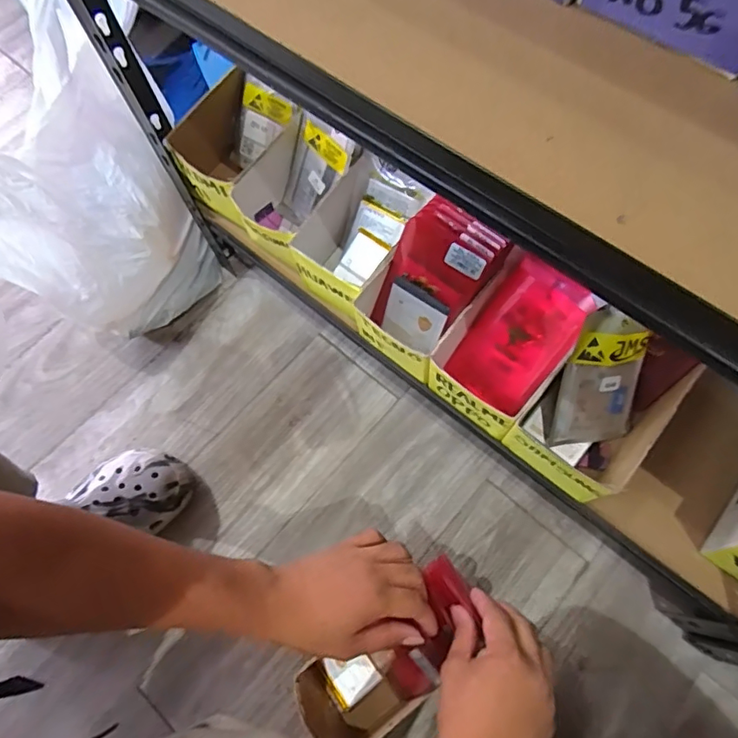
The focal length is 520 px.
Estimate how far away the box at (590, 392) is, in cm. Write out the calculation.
Edges: (659, 337), (554, 485)
Real span: about 16.9 cm
Apparent span = sqrt((659 - 554)^2 + (485 - 337)^2) = 181 px
Depth = focal length * real span / apparent span = 520 * 16.9 / 181 = 48.6 cm
